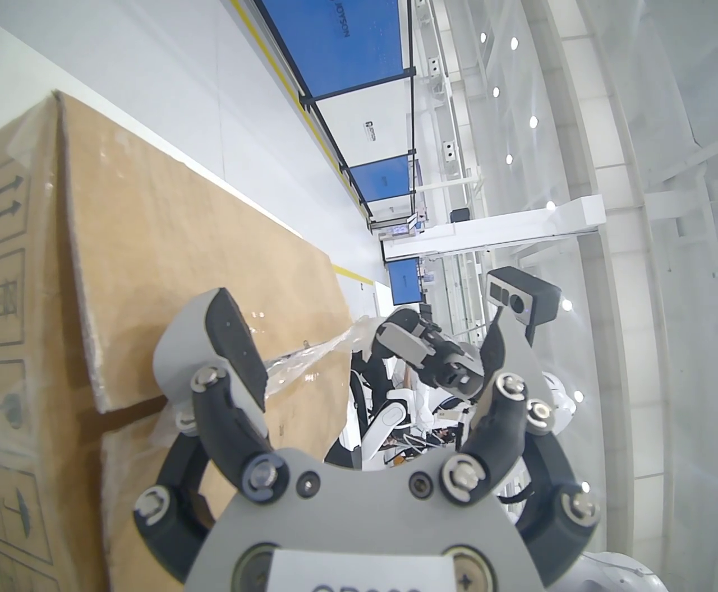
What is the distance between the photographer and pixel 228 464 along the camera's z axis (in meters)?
0.065

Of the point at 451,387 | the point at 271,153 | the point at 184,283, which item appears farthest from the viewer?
the point at 271,153

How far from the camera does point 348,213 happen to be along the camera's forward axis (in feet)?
12.956

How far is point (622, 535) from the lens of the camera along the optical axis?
13.665 feet

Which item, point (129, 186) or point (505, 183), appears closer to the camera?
point (129, 186)

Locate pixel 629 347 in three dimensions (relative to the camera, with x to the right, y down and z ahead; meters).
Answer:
(4.297, 0.864, 4.150)

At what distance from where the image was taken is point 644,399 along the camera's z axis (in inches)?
160.42

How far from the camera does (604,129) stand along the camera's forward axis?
13.711 ft

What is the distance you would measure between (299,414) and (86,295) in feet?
0.617

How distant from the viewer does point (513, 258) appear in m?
6.615

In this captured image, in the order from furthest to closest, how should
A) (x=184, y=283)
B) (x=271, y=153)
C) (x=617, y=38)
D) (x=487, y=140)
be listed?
(x=487, y=140)
(x=617, y=38)
(x=271, y=153)
(x=184, y=283)

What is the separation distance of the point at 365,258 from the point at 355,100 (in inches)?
98.53

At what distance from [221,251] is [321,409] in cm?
20.3

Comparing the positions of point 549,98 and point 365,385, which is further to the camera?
point 549,98

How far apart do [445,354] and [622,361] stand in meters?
5.867

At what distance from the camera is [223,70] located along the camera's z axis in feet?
4.560

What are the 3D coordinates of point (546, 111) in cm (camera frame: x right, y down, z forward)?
(342.0, -353.1, 488.6)

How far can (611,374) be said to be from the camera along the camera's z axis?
14.771ft

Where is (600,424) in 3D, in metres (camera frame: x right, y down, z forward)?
(4.270, 2.366, 4.639)

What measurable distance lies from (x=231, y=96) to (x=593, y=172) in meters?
5.448

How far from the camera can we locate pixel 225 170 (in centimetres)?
133.5

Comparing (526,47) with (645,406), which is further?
(526,47)

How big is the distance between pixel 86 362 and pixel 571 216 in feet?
18.876
